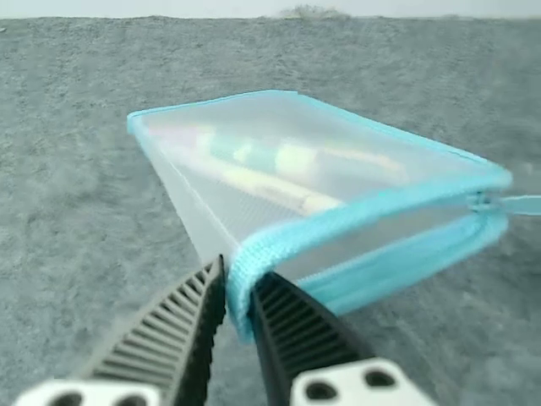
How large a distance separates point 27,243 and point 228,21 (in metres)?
0.271

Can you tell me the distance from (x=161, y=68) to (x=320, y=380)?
0.313 m

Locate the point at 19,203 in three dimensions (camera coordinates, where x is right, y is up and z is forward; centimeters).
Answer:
(-15.7, 0.0, 24.1)

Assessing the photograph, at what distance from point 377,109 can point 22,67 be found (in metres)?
0.301

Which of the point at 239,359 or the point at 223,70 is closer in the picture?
the point at 239,359

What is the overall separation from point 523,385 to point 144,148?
25.5 centimetres

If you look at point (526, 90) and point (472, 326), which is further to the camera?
point (526, 90)

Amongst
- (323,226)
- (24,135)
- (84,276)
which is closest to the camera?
(323,226)

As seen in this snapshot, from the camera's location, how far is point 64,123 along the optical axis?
286 millimetres

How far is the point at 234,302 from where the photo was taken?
11.1 cm

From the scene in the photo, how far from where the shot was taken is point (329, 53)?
1.120 ft

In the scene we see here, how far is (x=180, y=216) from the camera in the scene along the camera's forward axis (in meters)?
0.233

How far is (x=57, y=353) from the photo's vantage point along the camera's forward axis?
0.613ft

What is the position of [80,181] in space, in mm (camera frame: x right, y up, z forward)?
(-124, 15, 253)

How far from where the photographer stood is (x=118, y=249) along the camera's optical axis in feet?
0.728

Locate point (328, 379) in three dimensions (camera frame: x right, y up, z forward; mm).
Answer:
(11, -33, 72)

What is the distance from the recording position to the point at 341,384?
0.231ft

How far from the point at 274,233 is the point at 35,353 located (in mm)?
153

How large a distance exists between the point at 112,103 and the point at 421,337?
0.884 feet

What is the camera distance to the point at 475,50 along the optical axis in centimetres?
34.2

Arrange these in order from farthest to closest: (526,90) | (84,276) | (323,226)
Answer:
(526,90)
(84,276)
(323,226)

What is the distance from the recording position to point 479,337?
0.190 meters

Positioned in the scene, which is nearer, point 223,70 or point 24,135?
point 24,135
